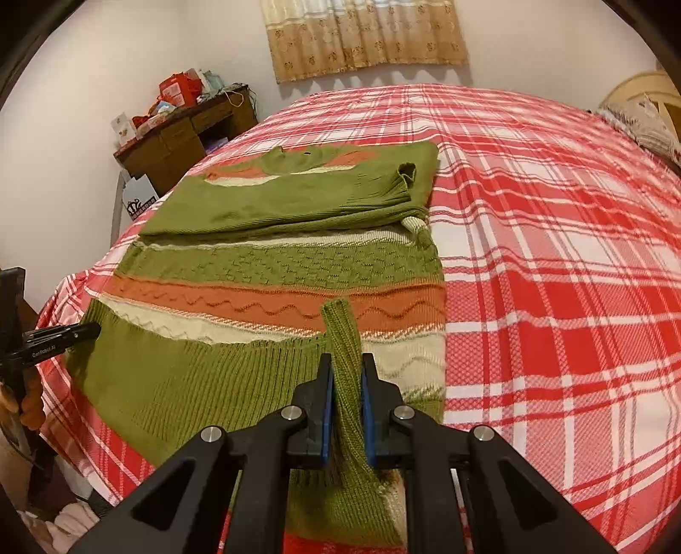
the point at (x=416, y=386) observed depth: 13.5 cm.
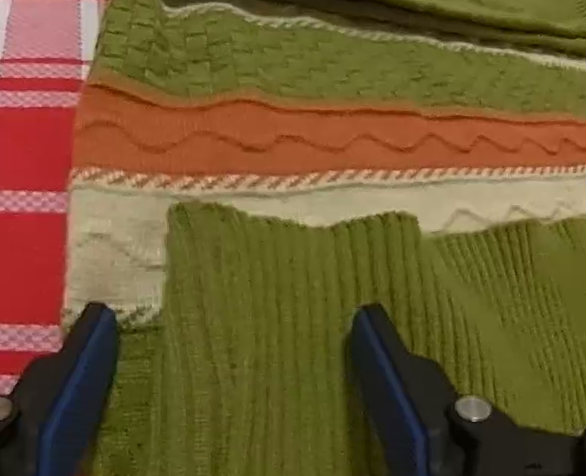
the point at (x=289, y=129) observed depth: 16.6 cm.
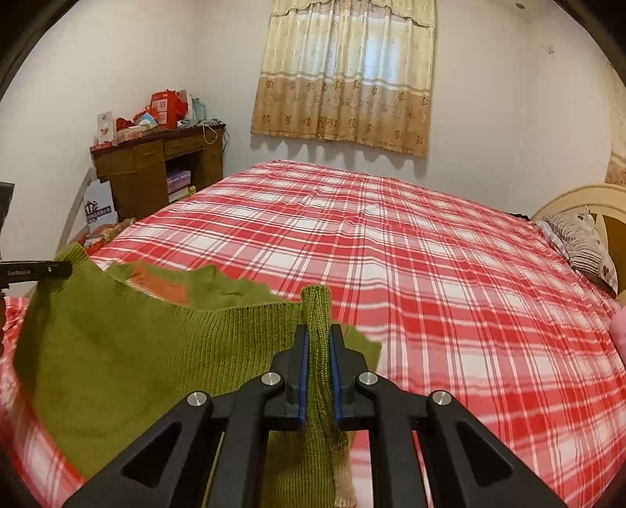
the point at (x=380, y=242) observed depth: 53.5 cm.
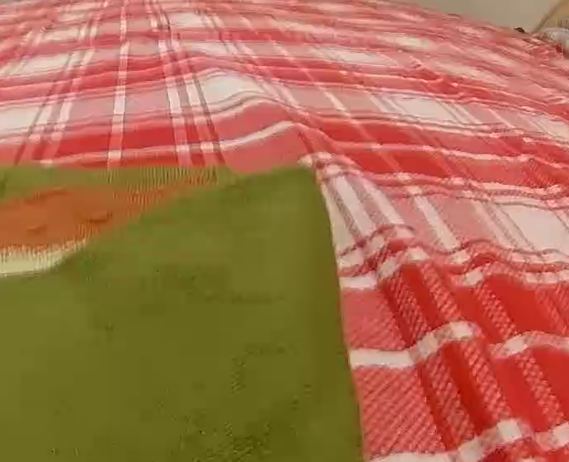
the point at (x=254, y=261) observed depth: 17.2 cm.
